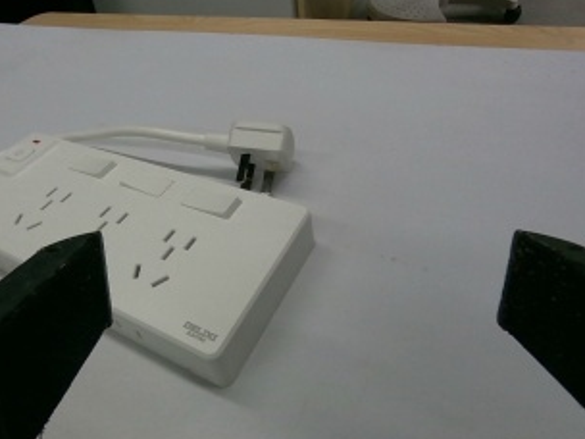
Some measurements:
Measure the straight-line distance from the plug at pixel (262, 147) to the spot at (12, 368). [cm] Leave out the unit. 18.4
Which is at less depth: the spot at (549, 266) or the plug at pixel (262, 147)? spot at (549, 266)
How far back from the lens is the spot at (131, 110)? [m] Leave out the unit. 0.332
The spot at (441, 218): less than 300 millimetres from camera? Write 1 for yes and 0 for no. 1
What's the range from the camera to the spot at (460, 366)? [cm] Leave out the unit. 16.8
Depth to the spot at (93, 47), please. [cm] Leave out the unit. 43.9
